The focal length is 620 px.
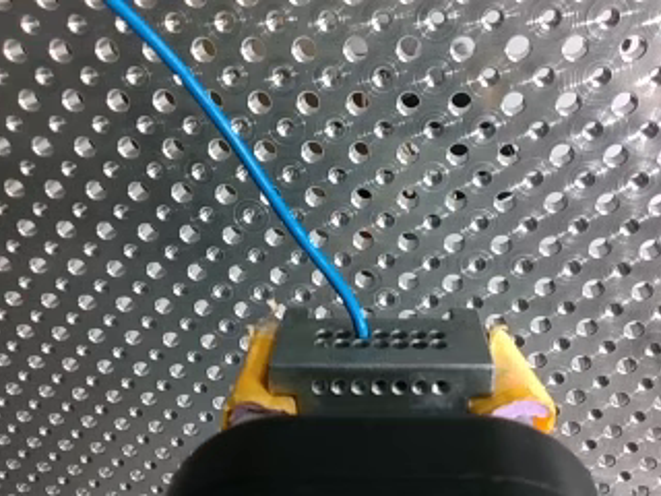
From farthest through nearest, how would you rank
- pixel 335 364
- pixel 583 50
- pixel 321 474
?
pixel 583 50 > pixel 335 364 > pixel 321 474

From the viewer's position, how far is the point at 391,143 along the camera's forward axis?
252 mm

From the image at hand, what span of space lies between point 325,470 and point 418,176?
192 mm

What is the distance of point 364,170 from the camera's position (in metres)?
0.259

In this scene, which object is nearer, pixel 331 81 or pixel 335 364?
pixel 335 364

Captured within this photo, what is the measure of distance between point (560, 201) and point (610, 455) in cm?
14.3

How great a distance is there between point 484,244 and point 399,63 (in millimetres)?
84

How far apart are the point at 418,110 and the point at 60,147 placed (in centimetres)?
15.6

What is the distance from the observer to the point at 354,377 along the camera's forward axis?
112mm

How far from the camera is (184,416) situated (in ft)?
1.132

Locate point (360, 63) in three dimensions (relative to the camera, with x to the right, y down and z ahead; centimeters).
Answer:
(1.2, -7.1, 24.0)

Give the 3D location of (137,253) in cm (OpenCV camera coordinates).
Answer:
(-9.2, 0.3, 30.4)

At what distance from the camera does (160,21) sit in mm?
248

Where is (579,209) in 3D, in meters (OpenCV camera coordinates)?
(0.102, -0.016, 0.250)

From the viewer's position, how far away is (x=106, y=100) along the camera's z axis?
0.268 m

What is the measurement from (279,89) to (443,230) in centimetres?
8.9

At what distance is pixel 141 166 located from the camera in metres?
0.278

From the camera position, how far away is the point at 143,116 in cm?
26.8

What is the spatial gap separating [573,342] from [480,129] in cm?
11.0

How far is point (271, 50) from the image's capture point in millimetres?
245

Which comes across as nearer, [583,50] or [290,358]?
[290,358]

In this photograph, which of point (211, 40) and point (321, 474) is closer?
point (321, 474)

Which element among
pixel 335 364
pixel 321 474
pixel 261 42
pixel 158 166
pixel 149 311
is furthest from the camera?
pixel 149 311
